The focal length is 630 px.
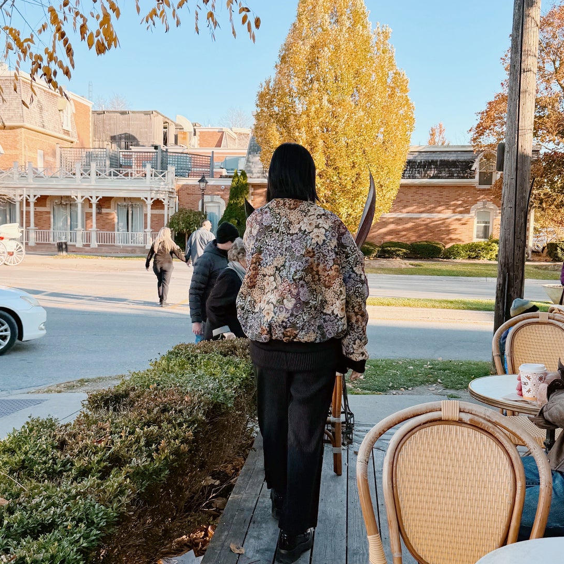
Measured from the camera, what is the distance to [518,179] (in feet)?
18.9

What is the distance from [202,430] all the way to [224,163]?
3922cm

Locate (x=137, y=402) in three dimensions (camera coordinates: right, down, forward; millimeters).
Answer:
(-783, 651, 3330)

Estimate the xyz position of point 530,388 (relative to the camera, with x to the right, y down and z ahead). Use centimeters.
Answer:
(105, 45, 272)

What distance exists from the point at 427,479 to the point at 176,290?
51.9ft

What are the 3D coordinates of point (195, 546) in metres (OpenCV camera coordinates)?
(-0.49, 1.49, 3.46)

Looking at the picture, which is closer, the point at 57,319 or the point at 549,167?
the point at 57,319

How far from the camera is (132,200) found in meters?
36.3

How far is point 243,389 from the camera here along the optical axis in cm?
405

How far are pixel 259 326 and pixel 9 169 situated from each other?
39.2m

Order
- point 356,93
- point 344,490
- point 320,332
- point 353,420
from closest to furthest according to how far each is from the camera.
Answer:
point 320,332 → point 344,490 → point 353,420 → point 356,93

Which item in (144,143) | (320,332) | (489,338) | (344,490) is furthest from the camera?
(144,143)

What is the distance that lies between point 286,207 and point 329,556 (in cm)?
175

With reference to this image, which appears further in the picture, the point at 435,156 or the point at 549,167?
the point at 435,156

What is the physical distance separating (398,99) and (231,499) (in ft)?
75.9

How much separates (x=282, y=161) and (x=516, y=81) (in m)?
3.60

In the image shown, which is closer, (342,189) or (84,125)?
(342,189)

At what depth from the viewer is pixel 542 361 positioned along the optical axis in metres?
4.32

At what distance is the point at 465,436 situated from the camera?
2.01m

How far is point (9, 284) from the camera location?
56.9ft

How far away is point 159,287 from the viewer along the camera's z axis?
13909 millimetres

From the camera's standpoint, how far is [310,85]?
79.1 feet

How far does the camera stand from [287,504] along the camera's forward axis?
119 inches
